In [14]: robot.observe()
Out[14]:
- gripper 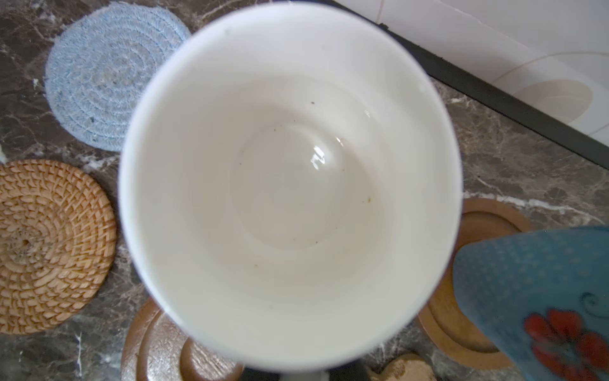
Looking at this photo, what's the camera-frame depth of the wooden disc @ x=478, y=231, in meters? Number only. 0.157
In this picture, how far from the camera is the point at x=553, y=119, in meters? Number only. 0.198
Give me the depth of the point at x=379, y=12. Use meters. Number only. 0.193
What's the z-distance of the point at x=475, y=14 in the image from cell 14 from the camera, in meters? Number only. 0.166
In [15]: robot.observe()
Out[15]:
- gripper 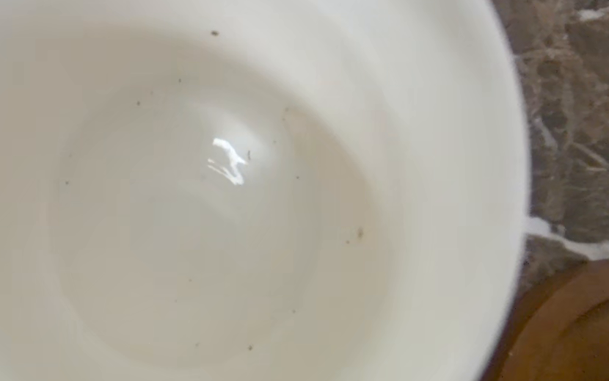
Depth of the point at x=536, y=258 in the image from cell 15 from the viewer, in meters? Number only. 0.167
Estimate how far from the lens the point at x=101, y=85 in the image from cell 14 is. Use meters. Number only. 0.152
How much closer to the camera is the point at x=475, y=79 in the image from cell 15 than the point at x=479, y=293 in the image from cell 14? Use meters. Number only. 0.062
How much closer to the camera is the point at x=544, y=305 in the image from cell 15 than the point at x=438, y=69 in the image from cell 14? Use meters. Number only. 0.038
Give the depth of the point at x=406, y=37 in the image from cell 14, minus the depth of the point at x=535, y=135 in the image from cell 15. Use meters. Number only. 0.027
